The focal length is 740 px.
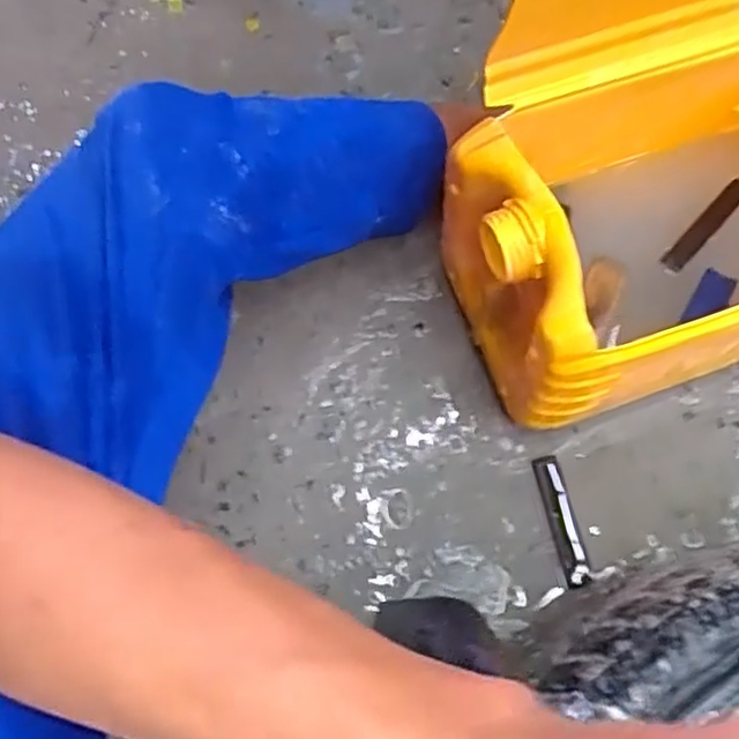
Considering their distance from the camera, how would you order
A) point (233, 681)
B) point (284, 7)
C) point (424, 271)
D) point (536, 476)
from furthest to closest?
point (284, 7)
point (424, 271)
point (536, 476)
point (233, 681)

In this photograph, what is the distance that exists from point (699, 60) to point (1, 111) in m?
0.807

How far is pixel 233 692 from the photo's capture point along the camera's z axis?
0.810 feet

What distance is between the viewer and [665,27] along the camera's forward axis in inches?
22.54

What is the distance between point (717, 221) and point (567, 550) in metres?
0.358

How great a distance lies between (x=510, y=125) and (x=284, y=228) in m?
0.214

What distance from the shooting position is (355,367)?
77.6 cm

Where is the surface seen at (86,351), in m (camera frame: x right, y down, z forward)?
(-0.173, -0.014, 0.471)

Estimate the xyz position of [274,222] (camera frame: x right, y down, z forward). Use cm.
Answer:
(-7.4, -11.8, 57.5)

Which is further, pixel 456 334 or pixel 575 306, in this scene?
pixel 456 334

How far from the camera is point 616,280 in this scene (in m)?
0.713

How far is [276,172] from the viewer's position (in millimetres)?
556

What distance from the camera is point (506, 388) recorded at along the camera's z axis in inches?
27.88

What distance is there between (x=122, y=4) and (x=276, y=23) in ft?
0.686

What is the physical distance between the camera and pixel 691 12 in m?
0.569

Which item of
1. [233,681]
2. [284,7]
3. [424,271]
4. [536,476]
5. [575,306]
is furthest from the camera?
[284,7]

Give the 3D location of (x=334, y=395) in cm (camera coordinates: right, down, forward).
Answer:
(-3.4, 2.2, 77.0)

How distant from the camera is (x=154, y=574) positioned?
27.6cm

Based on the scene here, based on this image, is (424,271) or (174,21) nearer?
(424,271)

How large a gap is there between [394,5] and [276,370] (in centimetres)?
51.1

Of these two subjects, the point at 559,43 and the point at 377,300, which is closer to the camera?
the point at 559,43

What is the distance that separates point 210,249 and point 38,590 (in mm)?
303

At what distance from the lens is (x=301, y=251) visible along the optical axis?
632mm
